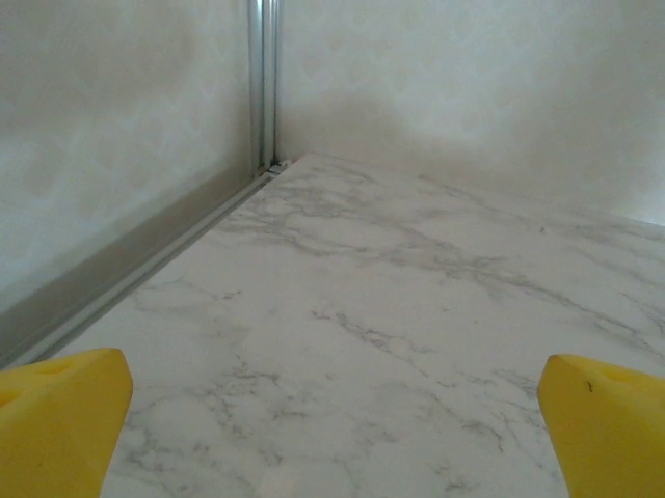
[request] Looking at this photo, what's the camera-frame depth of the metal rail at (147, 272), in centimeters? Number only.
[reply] 36.7
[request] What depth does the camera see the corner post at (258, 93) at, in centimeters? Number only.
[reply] 57.1
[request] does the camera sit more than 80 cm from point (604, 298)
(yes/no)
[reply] no
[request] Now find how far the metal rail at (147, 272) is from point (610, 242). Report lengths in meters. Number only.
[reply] 0.493
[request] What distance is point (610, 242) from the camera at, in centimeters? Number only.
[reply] 45.7
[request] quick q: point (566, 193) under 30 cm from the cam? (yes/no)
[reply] no
